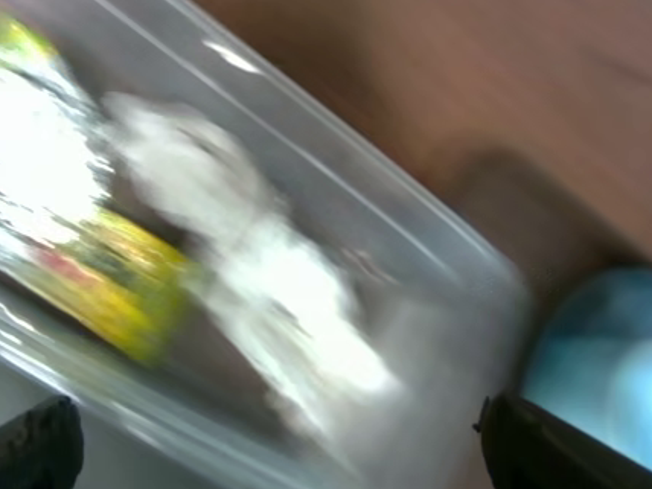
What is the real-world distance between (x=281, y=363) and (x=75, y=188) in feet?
0.447

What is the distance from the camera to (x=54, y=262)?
228 mm

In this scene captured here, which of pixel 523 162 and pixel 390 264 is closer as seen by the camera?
pixel 390 264

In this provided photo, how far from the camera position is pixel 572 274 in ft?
1.243

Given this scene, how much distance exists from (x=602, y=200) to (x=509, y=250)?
10.4cm

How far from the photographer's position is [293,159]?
0.951ft

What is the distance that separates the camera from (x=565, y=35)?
39.4cm

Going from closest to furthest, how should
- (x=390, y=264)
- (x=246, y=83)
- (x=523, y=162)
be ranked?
(x=246, y=83), (x=390, y=264), (x=523, y=162)

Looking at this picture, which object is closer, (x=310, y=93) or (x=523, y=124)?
(x=310, y=93)

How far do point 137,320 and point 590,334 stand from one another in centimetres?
25.5

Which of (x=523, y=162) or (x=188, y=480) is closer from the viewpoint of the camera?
(x=188, y=480)

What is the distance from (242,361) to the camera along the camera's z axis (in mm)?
268

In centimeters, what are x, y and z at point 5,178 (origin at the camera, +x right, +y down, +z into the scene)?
(-14.7, -3.0, 21.3)

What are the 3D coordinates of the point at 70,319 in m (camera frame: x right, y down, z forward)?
(-0.126, 0.037, 0.232)

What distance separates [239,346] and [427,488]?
0.519 feet

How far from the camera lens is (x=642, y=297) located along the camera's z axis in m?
0.337

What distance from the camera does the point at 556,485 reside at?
7.6 centimetres

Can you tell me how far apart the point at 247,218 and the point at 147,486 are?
0.148 m

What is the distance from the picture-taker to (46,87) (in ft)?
0.656

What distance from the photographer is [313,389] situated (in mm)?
263

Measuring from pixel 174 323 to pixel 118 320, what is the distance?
0.095ft

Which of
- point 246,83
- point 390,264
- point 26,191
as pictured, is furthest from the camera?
point 390,264

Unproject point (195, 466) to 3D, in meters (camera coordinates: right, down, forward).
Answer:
(-0.069, 0.118, 0.256)
